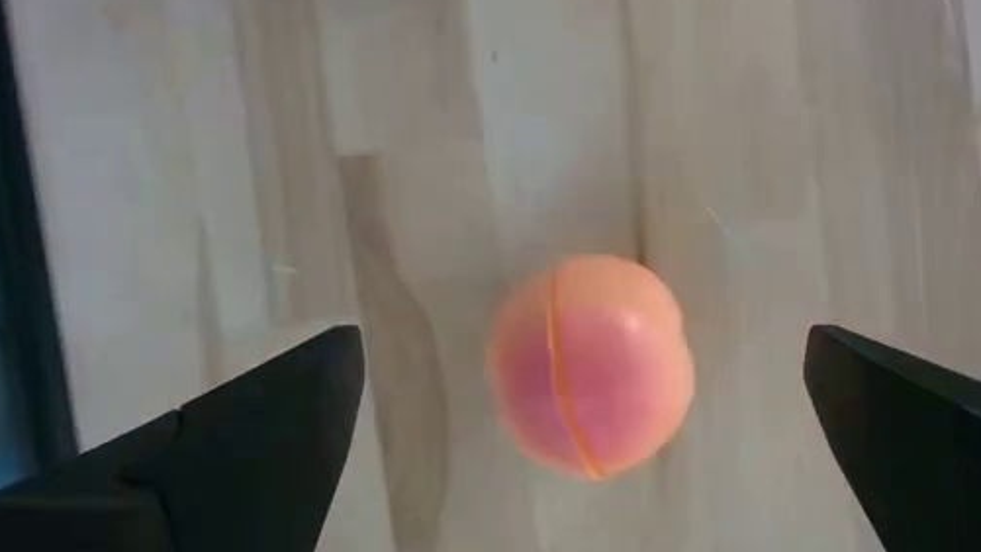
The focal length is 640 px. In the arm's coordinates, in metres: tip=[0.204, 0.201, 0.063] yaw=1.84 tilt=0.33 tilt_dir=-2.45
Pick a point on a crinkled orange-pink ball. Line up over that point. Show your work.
Crinkled orange-pink ball: pixel (588, 361)
Where the gripper would land: (613, 321)
Gap right in the picture: about -0.005 m
Gap up in the picture: about -0.008 m
Picture right, in the arm's axes = (cos(yaw), sin(yaw)) = (cos(1.84), sin(1.84)) = (-0.266, 0.964)
Picture up, in the arm's axes = (-sin(yaw), cos(yaw)) = (-0.964, -0.266)
Move = gap right * picture right + gap up * picture up = -0.005 * (-0.266, 0.964) + (-0.008) * (-0.964, -0.266) = (0.009, -0.003) m
New position = tip + move = (0.204, 0.201) + (0.009, -0.003) = (0.213, 0.198) m
Length of the move = sqrt(0.009^2 + (-0.003)^2) = 0.009 m
Lined up to begin with (within 0.02 m)? 0.009 < 0.02, so yes
